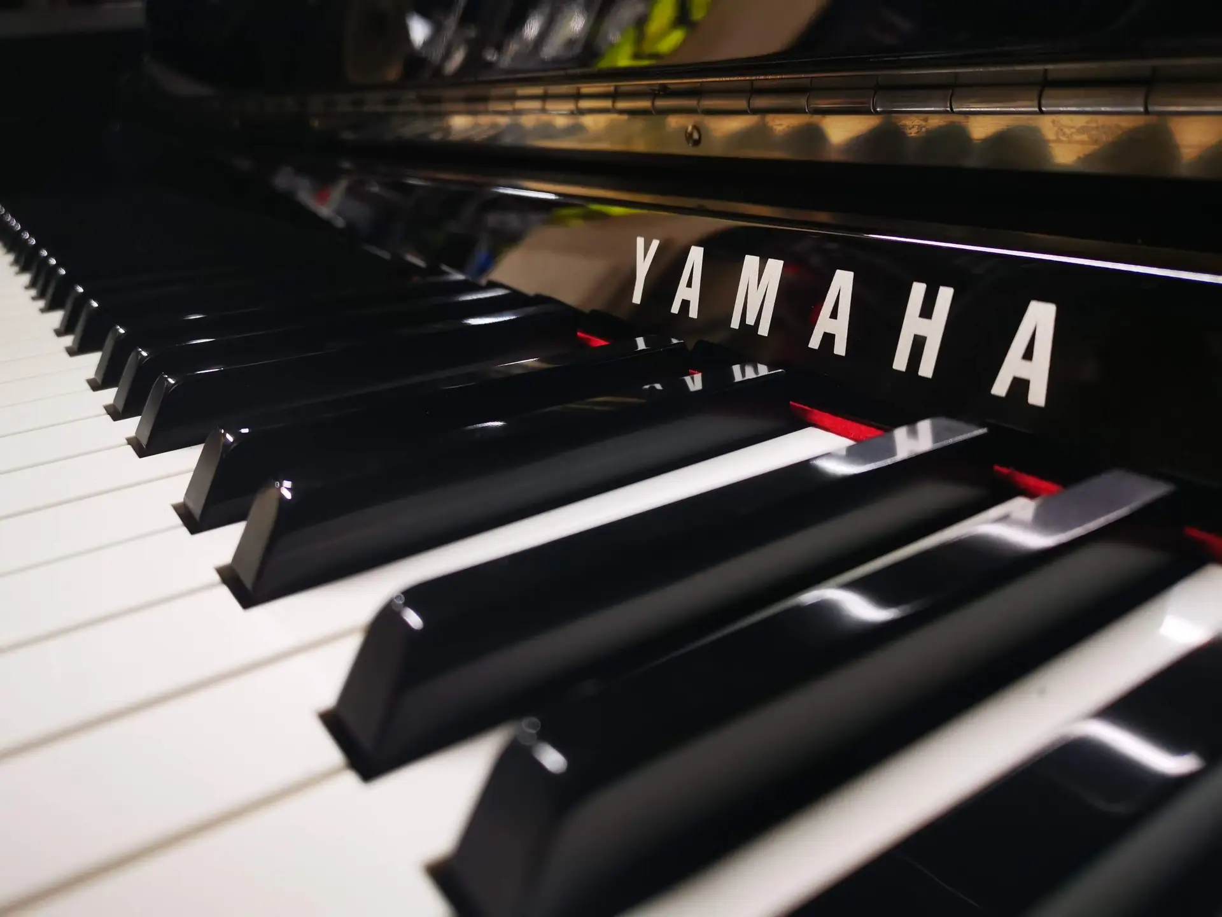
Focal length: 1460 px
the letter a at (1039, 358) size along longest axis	2 centimetres.
